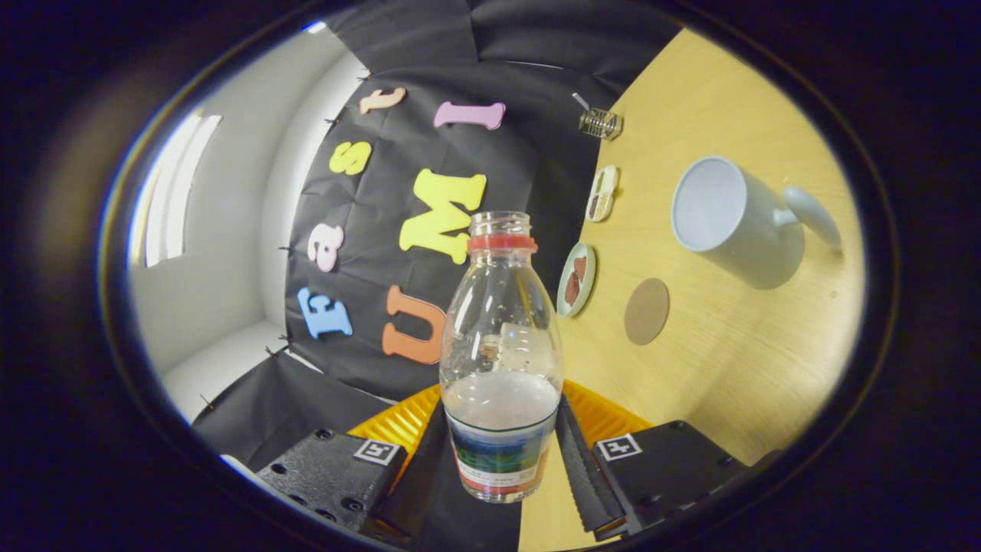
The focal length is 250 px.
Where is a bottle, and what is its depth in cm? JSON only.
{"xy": [502, 359], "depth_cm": 9.5}
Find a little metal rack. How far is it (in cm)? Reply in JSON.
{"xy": [598, 122], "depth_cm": 46.7}
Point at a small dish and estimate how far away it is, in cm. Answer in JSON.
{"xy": [575, 280], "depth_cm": 55.8}
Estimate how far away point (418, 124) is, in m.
0.815
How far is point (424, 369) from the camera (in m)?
0.958
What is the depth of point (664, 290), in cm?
25.8
